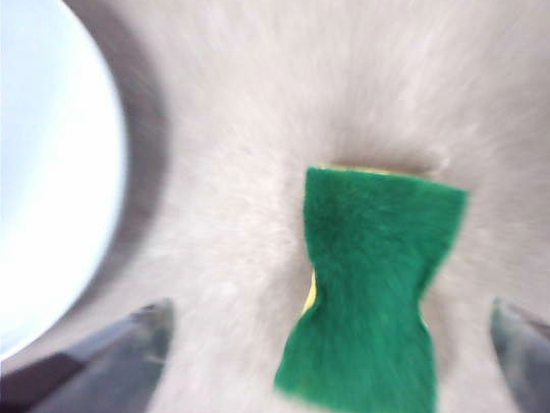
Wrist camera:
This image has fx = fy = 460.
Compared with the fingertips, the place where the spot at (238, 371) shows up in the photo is lower.
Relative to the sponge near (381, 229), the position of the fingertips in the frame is lower.
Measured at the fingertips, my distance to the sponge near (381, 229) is 0.05 m.
